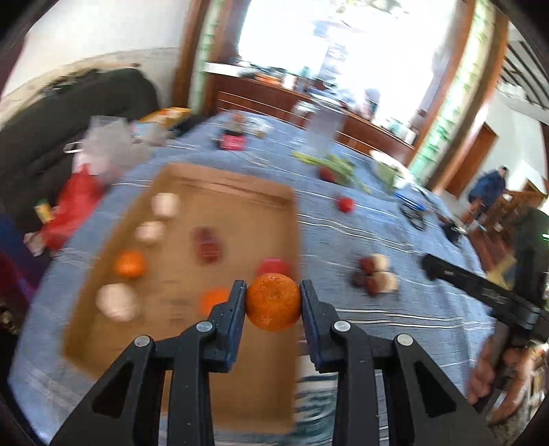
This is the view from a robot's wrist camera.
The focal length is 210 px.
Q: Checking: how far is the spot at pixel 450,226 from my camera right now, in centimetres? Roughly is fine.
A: 44 centimetres
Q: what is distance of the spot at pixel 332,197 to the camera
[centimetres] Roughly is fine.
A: 38 centimetres
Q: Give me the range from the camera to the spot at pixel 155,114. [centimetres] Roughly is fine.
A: 91 centimetres
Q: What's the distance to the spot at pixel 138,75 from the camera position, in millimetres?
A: 718 millimetres
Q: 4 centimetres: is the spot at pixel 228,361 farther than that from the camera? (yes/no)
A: Yes
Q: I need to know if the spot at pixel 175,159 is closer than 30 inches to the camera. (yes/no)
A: Yes
